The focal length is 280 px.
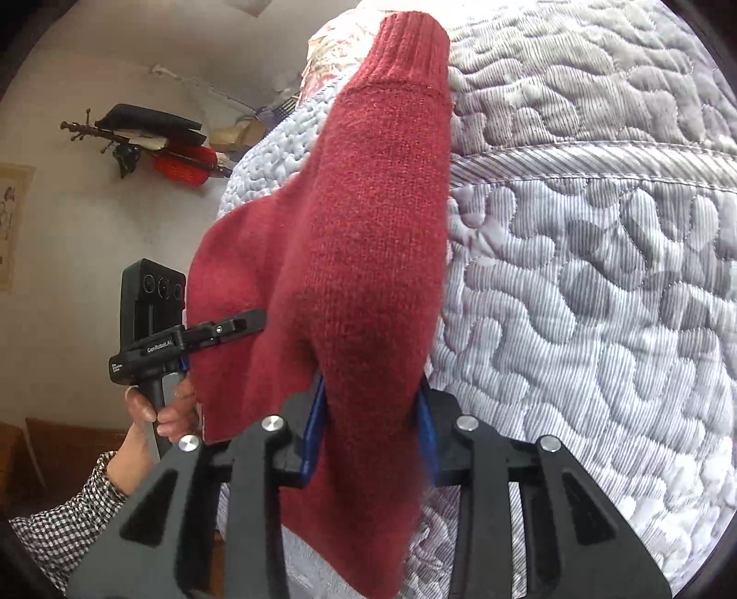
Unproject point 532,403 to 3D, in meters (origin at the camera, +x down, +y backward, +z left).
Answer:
(0.049, -0.116, -0.080)

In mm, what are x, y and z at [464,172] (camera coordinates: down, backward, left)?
(-73, -140, -53)

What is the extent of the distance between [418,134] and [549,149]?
0.071 metres

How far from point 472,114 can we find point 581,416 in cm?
17.1

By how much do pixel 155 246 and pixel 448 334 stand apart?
6.692 feet

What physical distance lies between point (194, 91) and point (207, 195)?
3.022 feet

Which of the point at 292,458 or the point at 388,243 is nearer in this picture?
the point at 292,458

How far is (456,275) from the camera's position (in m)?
0.150

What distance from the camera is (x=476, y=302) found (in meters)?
0.141

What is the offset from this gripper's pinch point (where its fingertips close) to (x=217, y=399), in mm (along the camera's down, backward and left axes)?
(31, -40, 107)

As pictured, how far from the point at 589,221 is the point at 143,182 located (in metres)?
2.143

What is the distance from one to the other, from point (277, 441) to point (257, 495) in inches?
0.87

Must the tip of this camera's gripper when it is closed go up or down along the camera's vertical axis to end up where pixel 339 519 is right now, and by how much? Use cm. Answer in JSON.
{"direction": "down", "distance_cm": 6.7}

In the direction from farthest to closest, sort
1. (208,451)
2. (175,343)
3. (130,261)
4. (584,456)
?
(130,261) → (175,343) → (584,456) → (208,451)

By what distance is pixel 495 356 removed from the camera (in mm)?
134

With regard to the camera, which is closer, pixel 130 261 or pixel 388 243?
pixel 388 243

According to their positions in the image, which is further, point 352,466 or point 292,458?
point 352,466

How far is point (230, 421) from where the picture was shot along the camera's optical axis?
17.0cm

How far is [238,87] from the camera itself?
1547 mm

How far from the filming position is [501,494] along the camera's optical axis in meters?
0.049

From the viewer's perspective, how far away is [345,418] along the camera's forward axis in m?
0.098

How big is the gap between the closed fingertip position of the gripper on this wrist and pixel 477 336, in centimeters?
6.0

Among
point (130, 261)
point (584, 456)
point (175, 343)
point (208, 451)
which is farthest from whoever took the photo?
point (130, 261)

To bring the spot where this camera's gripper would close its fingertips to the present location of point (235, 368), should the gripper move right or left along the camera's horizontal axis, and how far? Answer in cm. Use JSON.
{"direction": "left", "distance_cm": 9.1}

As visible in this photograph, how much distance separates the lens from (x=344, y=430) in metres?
0.099

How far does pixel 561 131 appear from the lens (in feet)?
0.319

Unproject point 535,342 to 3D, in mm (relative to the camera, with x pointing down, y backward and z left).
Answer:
(19, -118, -80)
